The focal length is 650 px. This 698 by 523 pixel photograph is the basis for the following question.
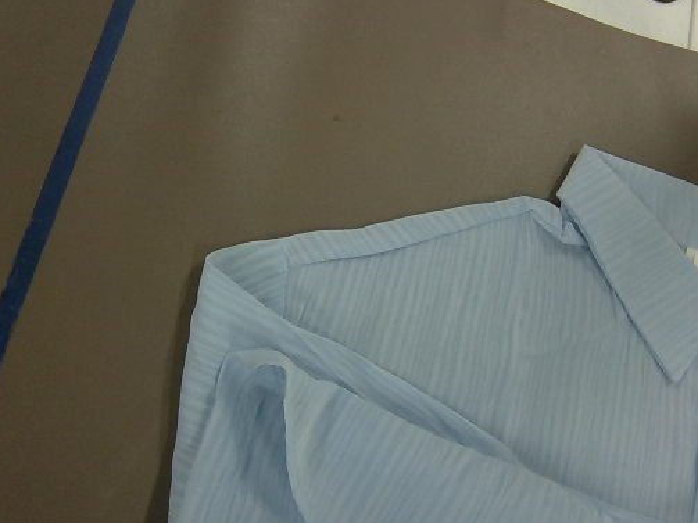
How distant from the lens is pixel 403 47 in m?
0.358

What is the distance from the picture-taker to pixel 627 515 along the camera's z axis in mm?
334

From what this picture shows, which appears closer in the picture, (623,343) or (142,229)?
(142,229)

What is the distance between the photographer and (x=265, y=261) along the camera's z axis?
1.032 ft

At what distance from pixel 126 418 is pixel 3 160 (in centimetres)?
13.2

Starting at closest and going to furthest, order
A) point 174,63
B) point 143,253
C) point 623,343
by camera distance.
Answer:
1. point 143,253
2. point 174,63
3. point 623,343

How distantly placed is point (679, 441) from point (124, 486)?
11.13 inches

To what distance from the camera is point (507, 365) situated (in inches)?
13.16

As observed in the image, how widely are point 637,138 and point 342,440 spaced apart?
0.810 feet

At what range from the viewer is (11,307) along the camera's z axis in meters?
0.285

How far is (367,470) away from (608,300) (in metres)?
0.162

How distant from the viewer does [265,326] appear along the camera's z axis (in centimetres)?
30.4

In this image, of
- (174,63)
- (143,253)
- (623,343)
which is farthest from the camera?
(623,343)

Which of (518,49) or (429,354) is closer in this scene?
(429,354)

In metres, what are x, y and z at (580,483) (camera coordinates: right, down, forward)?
(0.118, 0.113, 0.332)

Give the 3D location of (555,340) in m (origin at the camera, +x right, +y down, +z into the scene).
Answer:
(0.109, 0.042, 0.344)

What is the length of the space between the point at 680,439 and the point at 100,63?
359 millimetres

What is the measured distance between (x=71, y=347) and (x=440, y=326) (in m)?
0.176

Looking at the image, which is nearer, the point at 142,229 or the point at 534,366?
the point at 142,229

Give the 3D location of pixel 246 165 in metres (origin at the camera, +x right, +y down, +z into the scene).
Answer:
(-0.052, -0.048, 0.324)

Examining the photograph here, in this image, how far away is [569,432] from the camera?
0.336 meters

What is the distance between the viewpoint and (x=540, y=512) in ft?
1.044

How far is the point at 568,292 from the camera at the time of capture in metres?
0.351
